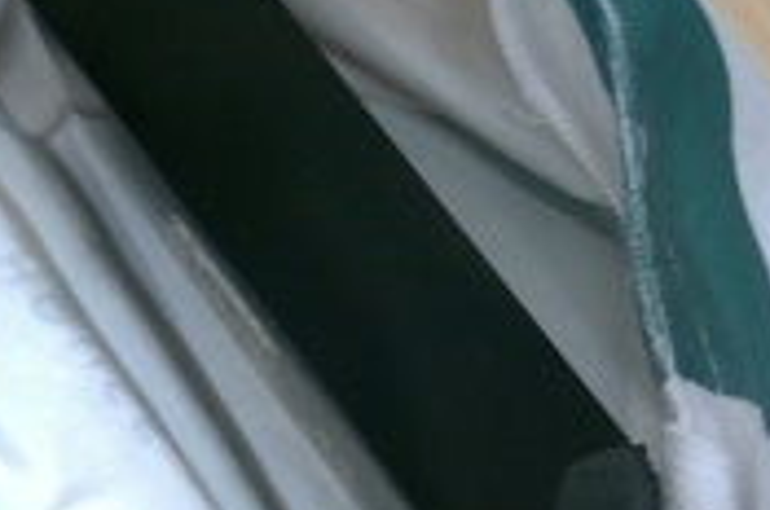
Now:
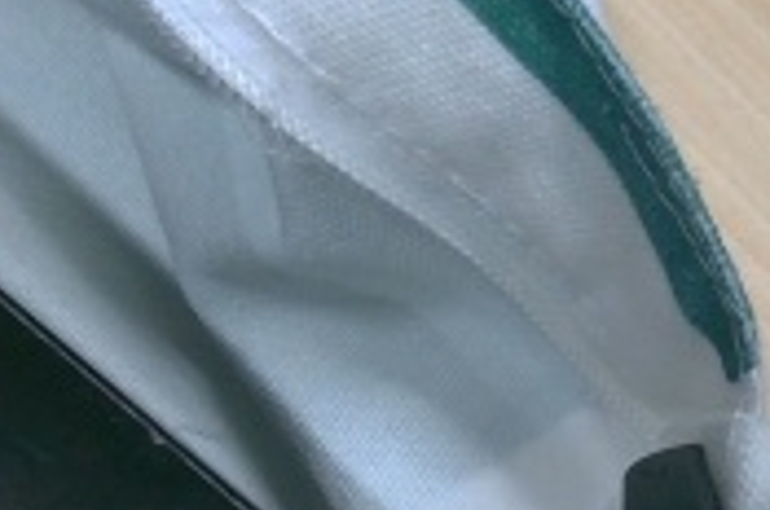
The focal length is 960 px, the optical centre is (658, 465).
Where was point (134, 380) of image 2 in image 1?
hidden
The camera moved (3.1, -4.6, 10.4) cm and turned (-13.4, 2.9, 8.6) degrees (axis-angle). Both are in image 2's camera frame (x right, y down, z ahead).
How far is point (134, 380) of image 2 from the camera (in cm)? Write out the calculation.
In image 1: hidden, so can't triangulate
Depth ≈ 14.1 cm
